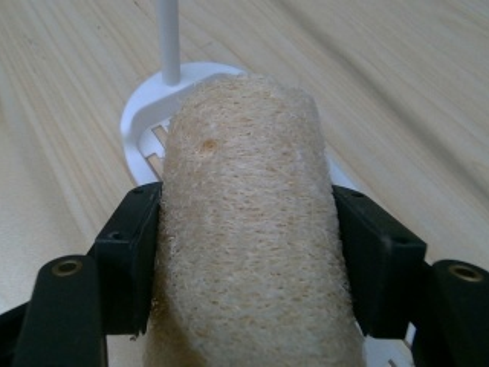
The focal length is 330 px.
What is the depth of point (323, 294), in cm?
6.7
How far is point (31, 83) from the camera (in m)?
0.156
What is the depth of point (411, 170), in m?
0.150
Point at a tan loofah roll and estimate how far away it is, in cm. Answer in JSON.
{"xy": [252, 303], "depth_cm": 6.5}
